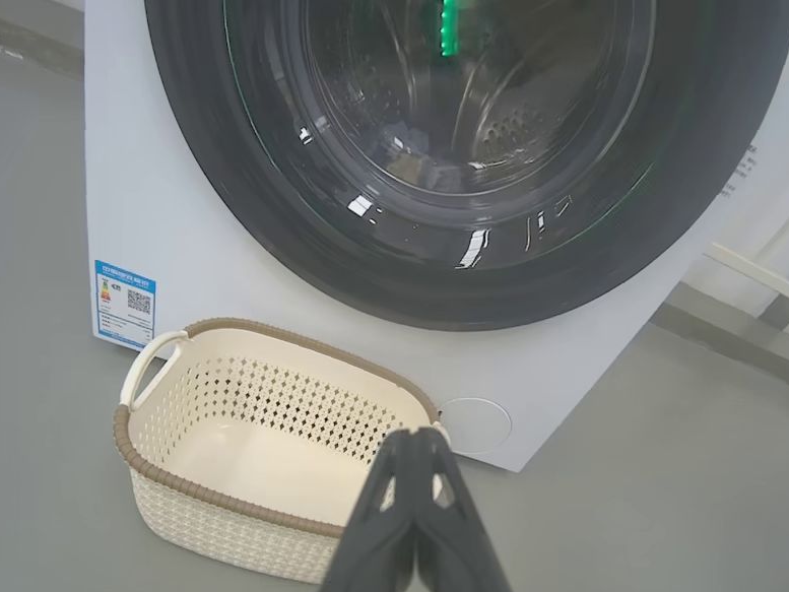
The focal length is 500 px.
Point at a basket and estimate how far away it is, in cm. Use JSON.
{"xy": [254, 428], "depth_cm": 59.4}
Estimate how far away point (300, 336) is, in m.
0.550
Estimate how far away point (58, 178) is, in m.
0.783
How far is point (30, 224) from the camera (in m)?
0.698
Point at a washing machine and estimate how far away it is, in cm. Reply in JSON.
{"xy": [431, 181], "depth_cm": 48.3}
